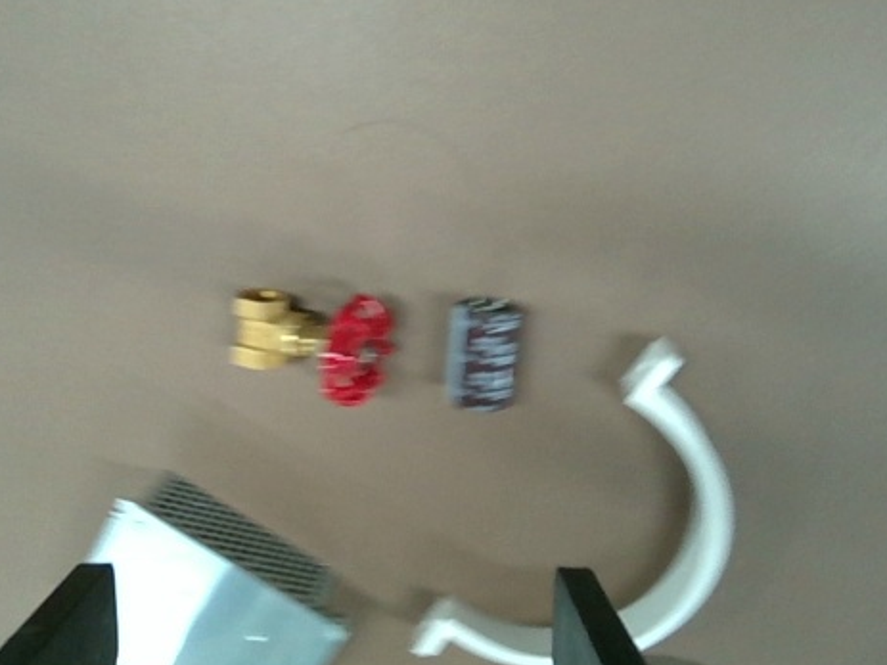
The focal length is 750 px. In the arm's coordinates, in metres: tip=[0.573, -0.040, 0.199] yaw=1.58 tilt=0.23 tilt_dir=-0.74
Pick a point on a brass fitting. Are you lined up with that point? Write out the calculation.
Brass fitting: at (274, 332)
Going straight down, the gripper lands at: (425, 349)
Error right in the picture ≈ -0.068 m
Error up in the picture ≈ 0.013 m
Picture right, in the arm's axes = (cos(yaw), sin(yaw)) = (cos(1.58), sin(1.58)) = (-0.009, 1.000)
Picture up, in the arm's axes = (-sin(yaw), cos(yaw)) = (-1.000, -0.009)
Move = error right × picture right + error up × picture up = -0.068 × (-0.009, 1.000) + 0.013 × (-1.000, -0.009) = (-0.012, -0.068) m
Goal = tip + move = (0.573, -0.040) + (-0.012, -0.068) = (0.561, -0.108) m
Distance to move = √((-0.012)² + (-0.068)²) = 0.069 m
Lined up (within 0.02 m)? 0.069 ≥ 0.02, so no
